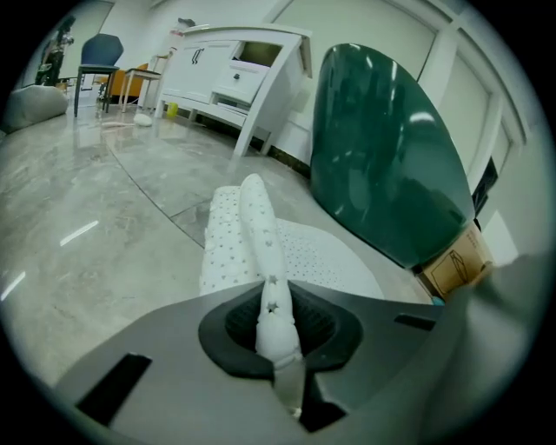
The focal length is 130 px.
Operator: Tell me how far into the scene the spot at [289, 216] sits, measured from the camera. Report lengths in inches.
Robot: Close to 15.4 in.
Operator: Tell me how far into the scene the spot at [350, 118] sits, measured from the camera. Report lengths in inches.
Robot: Close to 13.7 in.
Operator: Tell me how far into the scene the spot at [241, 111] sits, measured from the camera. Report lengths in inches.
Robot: Close to 22.8 in.
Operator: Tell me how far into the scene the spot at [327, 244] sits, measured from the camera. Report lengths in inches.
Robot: Close to 13.8 in.
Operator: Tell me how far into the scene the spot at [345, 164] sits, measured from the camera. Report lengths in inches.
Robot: Close to 17.3 in.
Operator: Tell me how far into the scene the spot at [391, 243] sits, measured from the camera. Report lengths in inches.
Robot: Close to 19.1 in.
